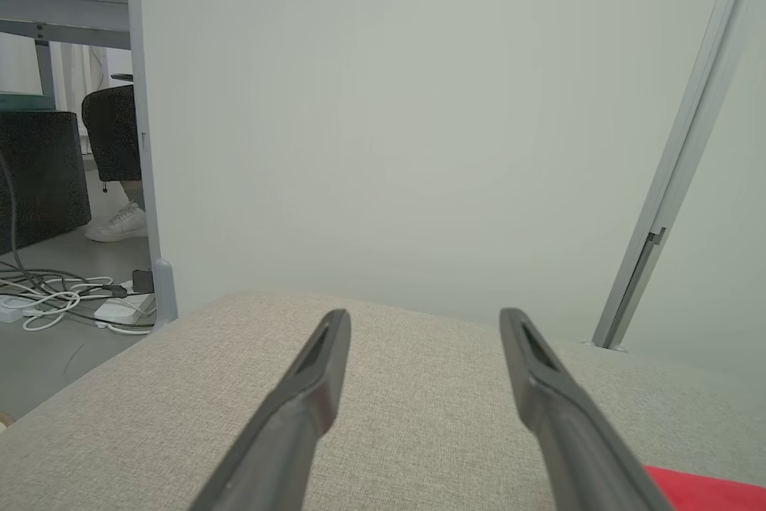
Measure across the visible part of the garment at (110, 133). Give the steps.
Real size ≈ 32.2 cm
Opposite edges: (106, 89), (115, 180)
Size in the image = sqrt((115 - 106)^2 + (180 - 89)^2) = 91 px
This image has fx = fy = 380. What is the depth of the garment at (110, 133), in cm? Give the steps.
Depth = focal length * real size / size in the image = 380 * 32.2 / 91 = 134.5 cm
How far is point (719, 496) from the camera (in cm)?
23.4
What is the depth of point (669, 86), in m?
0.61
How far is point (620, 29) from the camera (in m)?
0.59
